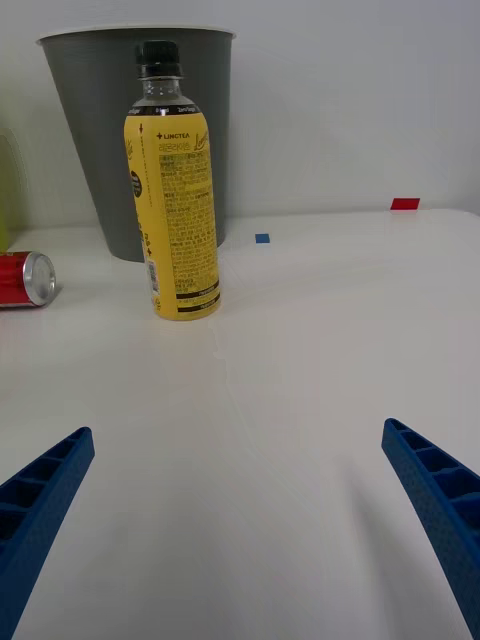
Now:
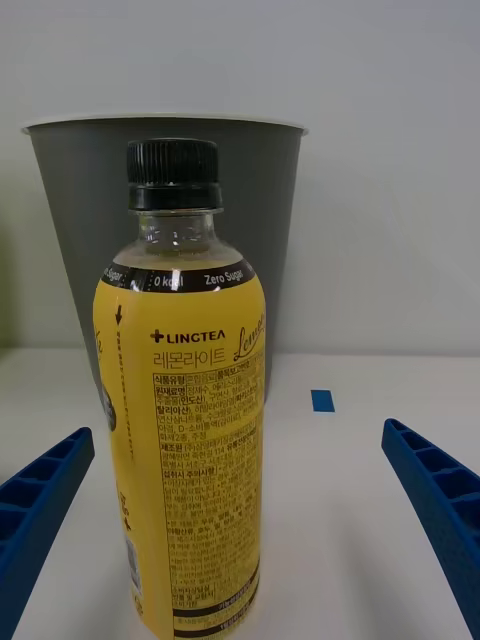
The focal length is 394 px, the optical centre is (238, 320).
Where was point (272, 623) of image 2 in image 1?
[228, 313]
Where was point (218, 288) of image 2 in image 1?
[184, 113]
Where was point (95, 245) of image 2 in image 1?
[99, 123]
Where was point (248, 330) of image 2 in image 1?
[200, 136]
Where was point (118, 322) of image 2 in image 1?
[141, 131]
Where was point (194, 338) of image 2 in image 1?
[176, 136]
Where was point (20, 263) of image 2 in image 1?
[22, 159]
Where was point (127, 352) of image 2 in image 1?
[146, 146]
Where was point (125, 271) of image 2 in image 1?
[141, 108]
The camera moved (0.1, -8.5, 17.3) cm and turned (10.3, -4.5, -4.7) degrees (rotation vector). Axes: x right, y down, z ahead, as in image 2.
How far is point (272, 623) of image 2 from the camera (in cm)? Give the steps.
In image 1: (228, 313)
Lens distortion: small
Without the rotation = (228, 313) rotated by (-10.3, 4.5, 4.7) degrees = (257, 385)
Parallax in y = 385 - 623 = -238 px
Pixels from centre = 385 - 320 = 65 px
Depth = (focal length · move down - pixels from centre · move ahead) / parallax = (394 · (-8.5) - 65 · 17.3) / (-238) = (-3349 - 1124.5) / (-238) = -4473.5 / (-238) = 18.8 cm
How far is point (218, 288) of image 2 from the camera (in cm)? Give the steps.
In image 1: (184, 113)
Lens distortion: small
Without the rotation = (184, 113) rotated by (-10.3, 4.5, 4.7) degrees = (231, 195)
Parallax in y = 195 - 288 = -93 px
Pixels from centre = 195 - 320 = -125 px
Depth = (focal length · move down - pixels from centre · move ahead) / parallax = (394 · (-8.5) - (-125) · 17.3) / (-93) = (-3349 - (-2162.5)) / (-93) = -1186.5 / (-93) = 12.8 cm
